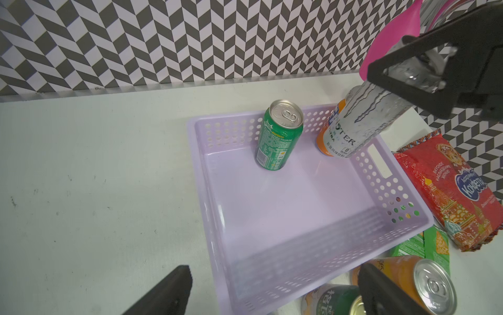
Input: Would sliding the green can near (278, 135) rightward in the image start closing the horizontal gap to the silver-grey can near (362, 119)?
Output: yes
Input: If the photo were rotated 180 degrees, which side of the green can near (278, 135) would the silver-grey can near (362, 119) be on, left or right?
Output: left
